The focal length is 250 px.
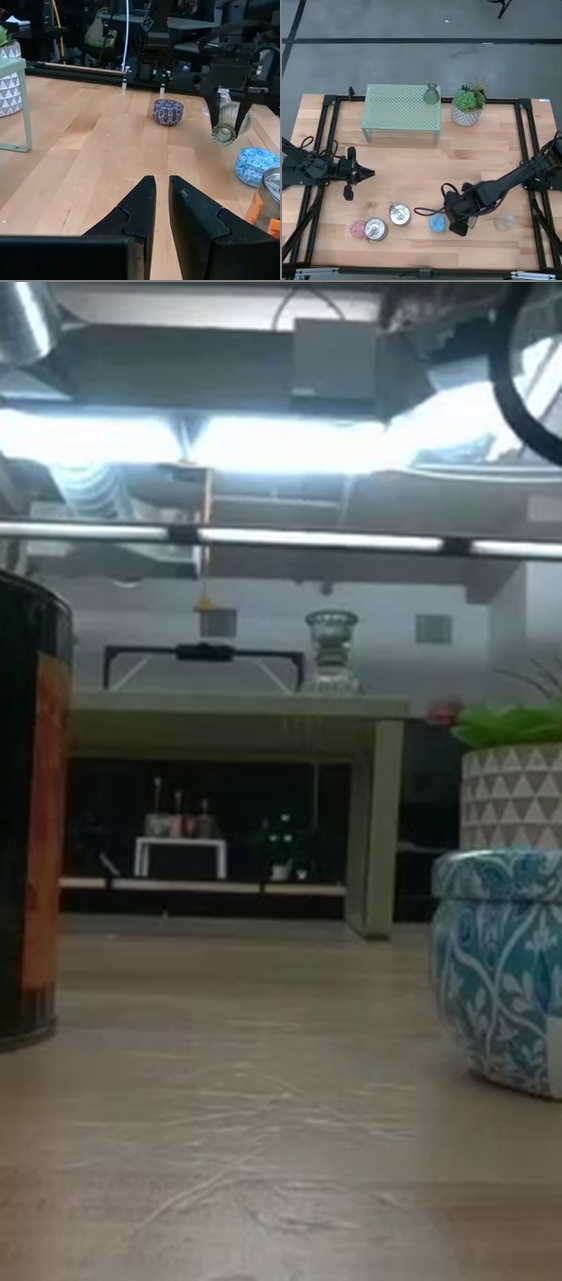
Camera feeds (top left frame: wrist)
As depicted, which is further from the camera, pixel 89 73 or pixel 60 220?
pixel 89 73

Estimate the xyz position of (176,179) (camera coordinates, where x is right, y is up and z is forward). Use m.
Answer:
(0.015, -0.016, 0.102)

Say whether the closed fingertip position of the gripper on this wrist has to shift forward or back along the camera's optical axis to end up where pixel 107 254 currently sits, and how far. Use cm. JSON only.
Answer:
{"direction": "back", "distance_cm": 7.5}

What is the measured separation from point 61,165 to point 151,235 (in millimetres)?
329

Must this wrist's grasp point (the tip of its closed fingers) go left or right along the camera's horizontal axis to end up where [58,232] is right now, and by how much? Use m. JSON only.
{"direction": "left", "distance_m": 0.096}

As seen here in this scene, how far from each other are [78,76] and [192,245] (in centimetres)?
74.6

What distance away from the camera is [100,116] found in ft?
1.787

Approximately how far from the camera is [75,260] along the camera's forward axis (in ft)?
0.115

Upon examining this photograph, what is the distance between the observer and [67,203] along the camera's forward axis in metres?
0.305

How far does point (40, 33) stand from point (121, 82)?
1839 mm

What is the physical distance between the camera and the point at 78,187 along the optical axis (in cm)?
33.3

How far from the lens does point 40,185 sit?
32.8 cm

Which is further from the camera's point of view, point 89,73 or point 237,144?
point 89,73

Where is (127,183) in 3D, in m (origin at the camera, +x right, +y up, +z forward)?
(-0.017, -0.061, 0.352)

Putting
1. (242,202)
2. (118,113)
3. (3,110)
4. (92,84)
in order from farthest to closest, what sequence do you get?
(92,84), (118,113), (3,110), (242,202)

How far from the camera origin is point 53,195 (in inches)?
12.38

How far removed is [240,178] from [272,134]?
0.776 feet

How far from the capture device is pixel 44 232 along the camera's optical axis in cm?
26.4

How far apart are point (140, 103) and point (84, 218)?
396 millimetres

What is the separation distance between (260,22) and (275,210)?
0.255 m

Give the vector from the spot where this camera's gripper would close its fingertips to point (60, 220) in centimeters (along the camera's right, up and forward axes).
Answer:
(-9.9, -7.0, 17.1)

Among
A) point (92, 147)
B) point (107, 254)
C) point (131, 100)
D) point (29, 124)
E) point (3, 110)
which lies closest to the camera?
point (107, 254)

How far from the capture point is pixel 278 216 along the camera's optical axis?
0.214 meters

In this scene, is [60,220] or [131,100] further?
[131,100]

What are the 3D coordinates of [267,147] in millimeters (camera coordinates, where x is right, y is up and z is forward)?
(248, -15, 492)

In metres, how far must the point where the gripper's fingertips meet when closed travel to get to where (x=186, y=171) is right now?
0.292

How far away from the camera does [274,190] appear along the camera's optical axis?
22.6 centimetres
